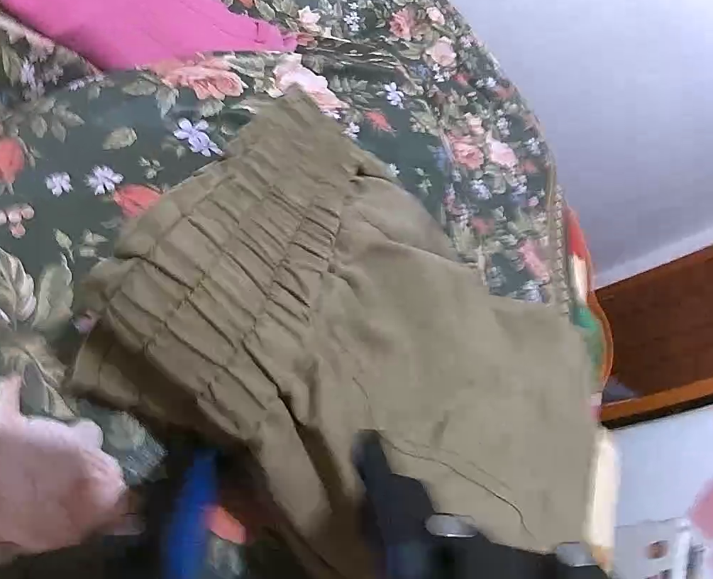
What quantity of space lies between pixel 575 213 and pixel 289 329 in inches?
86.91

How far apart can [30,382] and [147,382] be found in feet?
0.138

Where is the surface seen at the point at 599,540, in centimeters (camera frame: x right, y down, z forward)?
(26.4, 24.3, 34.5)

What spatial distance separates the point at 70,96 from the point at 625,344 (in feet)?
7.847

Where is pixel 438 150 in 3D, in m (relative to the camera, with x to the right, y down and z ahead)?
(0.070, -0.115, 0.345)

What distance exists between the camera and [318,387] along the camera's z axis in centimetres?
10.9

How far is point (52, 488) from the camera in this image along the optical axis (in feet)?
0.285

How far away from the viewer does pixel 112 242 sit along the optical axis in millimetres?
137

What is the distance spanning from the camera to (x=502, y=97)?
0.593 metres

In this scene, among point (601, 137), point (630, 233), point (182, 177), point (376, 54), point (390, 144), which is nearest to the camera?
point (182, 177)

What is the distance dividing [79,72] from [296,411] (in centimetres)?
27.7

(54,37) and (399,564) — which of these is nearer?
(399,564)

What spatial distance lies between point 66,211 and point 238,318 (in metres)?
0.095

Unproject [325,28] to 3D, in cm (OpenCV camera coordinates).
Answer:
(-2.5, -32.9, 47.9)

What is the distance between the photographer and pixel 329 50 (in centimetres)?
40.3

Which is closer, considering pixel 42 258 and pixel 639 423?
pixel 42 258

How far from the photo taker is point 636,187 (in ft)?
5.710

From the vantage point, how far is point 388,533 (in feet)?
0.242

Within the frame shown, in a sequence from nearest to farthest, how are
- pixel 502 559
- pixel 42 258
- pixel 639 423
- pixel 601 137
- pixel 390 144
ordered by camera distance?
pixel 502 559 < pixel 42 258 < pixel 390 144 < pixel 639 423 < pixel 601 137

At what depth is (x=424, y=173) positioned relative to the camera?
1.061 ft

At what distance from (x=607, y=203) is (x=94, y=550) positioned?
228.5 centimetres

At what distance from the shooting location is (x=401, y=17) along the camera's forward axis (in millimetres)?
548

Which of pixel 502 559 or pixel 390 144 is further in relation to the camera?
pixel 390 144
